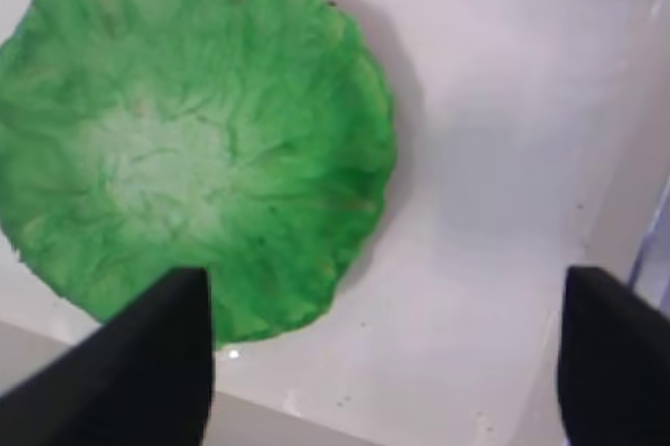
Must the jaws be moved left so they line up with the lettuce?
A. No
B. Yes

B. Yes

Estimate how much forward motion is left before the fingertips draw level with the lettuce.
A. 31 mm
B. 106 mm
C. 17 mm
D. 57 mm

B. 106 mm

